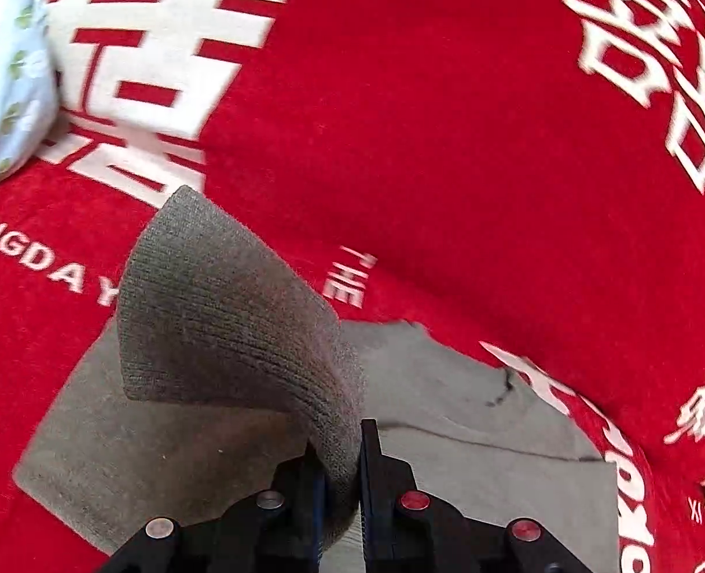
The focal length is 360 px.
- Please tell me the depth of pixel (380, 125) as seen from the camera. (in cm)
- I'd say 26.4 centimetres.
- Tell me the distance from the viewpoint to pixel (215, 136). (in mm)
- It's roughly 287 millimetres from the lens.
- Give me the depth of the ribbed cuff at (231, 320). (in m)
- Roughly 0.082 metres from the viewpoint.
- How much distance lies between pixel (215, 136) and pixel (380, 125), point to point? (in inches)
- Roughly 5.7 inches.
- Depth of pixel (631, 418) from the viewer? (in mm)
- I'd say 360 millimetres.
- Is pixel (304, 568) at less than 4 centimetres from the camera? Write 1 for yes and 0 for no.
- 0
